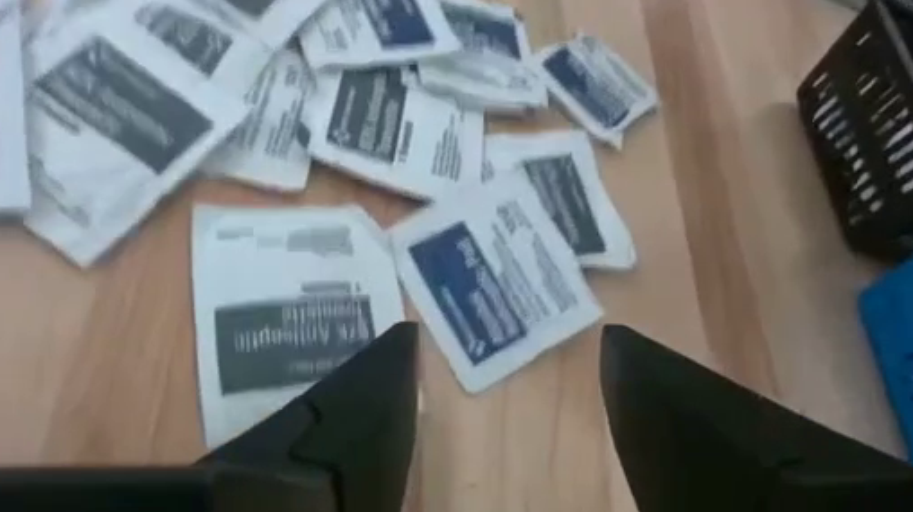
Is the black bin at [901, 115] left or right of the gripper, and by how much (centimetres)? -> Probably 16.5 centimetres right.
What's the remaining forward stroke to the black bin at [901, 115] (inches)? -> It's 5.4 inches.
